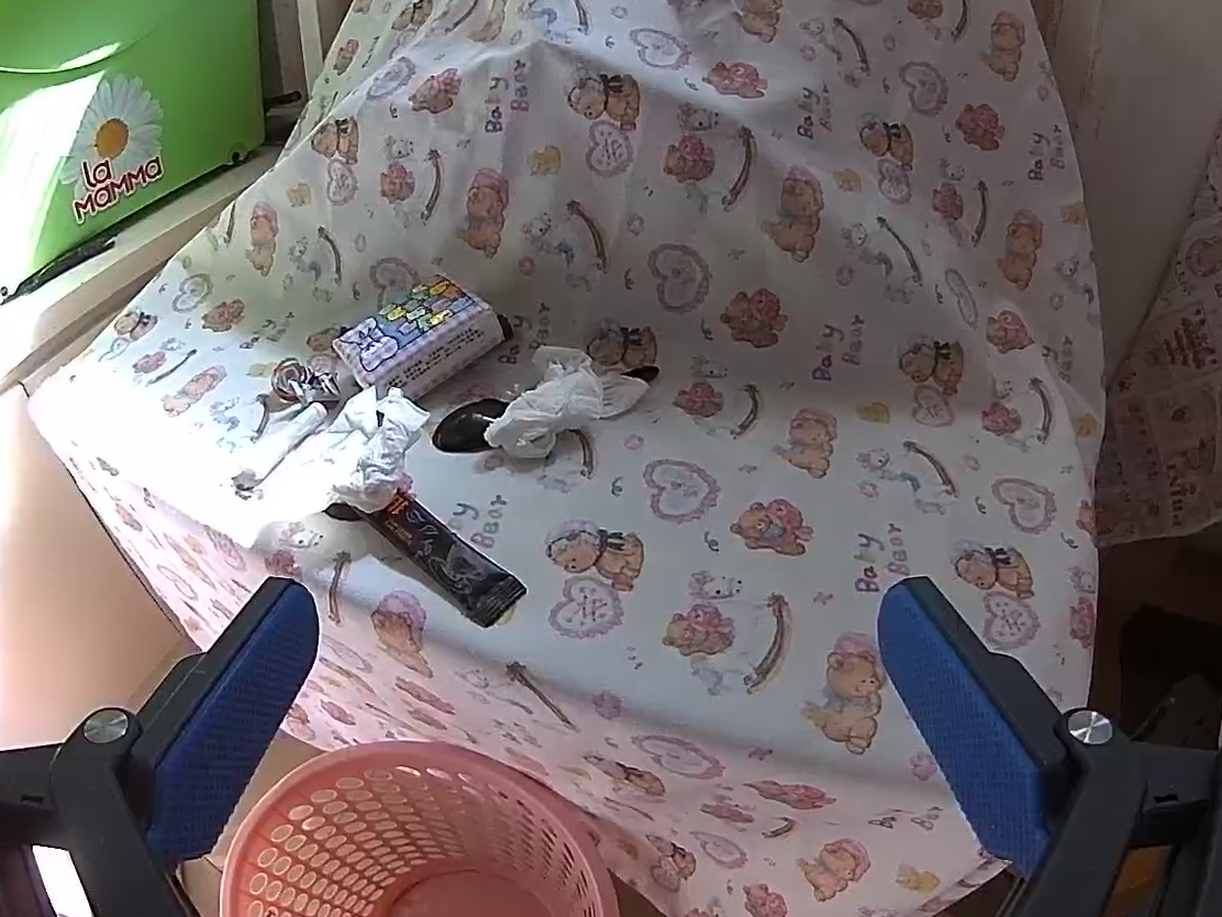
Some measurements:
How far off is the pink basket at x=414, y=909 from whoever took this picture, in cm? 44.6 cm.
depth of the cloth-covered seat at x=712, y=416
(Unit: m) That's 0.326 m.
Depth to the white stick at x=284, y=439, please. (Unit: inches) Maybe 12.2 in.
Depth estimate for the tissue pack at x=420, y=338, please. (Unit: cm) About 31.8 cm.
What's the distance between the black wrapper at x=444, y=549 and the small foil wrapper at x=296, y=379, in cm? roughly 14.3 cm
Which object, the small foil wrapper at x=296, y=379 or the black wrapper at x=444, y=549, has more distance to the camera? The small foil wrapper, it's more distant.
